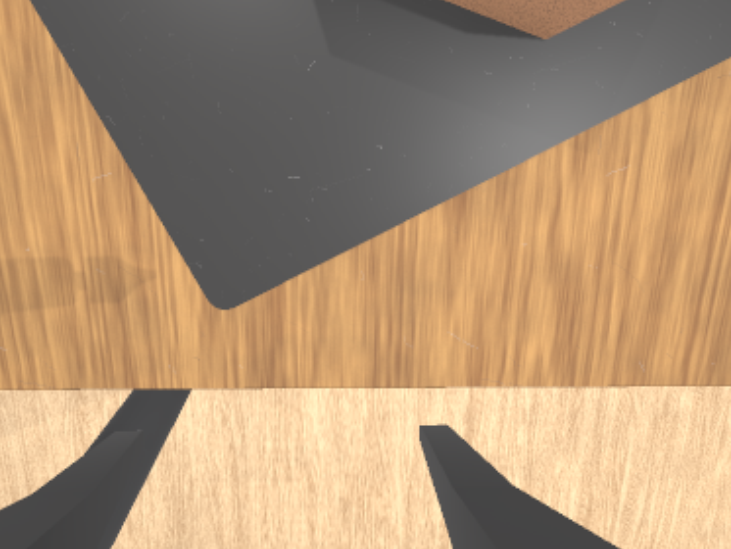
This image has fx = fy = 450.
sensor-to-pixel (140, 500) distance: 107 centimeters.
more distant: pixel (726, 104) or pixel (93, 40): Pixel (726, 104).
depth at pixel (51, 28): 26 centimeters.
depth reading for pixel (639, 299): 36 centimeters.
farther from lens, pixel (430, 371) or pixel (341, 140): Pixel (430, 371).
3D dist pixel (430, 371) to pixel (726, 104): 26 centimeters.
